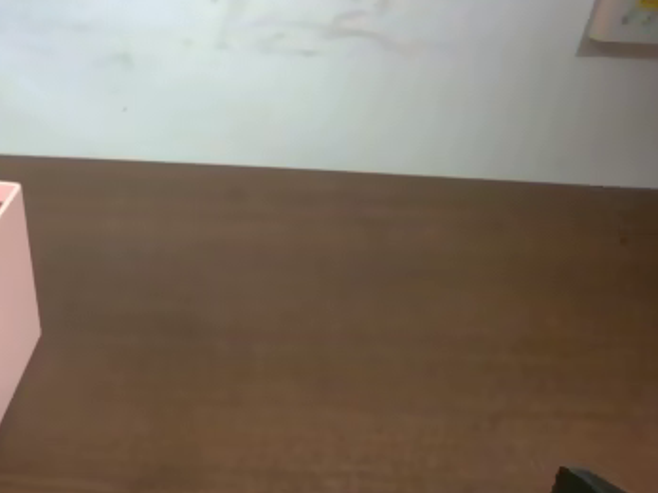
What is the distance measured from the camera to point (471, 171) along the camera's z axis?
66.5cm

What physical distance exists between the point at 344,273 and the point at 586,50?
1.090ft

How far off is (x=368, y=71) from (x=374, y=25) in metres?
0.04

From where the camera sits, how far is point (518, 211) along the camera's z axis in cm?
61.6

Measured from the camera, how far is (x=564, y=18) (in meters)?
0.60

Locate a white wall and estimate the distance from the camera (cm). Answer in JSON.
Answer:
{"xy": [190, 38], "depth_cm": 55.1}

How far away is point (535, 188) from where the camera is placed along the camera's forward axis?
669 millimetres

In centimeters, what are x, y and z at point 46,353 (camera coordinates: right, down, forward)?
(-16.7, 6.3, 34.0)

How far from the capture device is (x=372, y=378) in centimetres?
37.3

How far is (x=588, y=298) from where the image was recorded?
1.617 feet

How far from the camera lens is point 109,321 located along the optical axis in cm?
37.7

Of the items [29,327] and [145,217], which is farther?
[145,217]

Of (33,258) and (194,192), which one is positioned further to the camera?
(194,192)

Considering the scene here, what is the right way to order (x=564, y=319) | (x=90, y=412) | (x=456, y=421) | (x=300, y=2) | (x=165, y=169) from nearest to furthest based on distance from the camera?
(x=90, y=412), (x=456, y=421), (x=564, y=319), (x=300, y=2), (x=165, y=169)

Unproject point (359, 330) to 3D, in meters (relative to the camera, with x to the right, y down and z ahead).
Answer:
(0.018, 0.056, 0.411)

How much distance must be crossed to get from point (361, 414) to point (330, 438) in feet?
0.09

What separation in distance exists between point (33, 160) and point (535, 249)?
466mm

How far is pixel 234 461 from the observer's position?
0.30 meters
